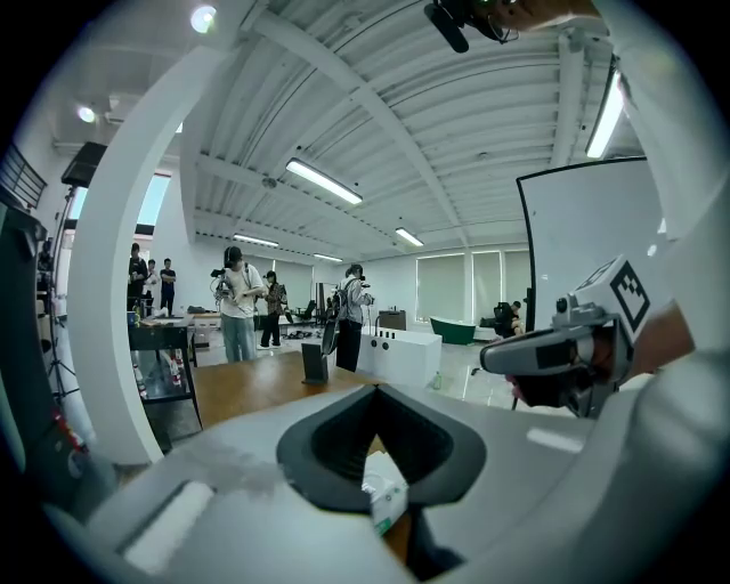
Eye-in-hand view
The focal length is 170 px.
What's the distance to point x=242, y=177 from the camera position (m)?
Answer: 1.805 meters
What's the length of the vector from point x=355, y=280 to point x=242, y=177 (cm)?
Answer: 219.7 centimeters
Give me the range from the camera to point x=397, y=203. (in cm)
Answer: 285.8 centimeters
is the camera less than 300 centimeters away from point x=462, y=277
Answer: no
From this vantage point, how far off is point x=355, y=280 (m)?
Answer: 2.144 meters
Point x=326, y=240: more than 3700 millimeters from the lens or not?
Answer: yes
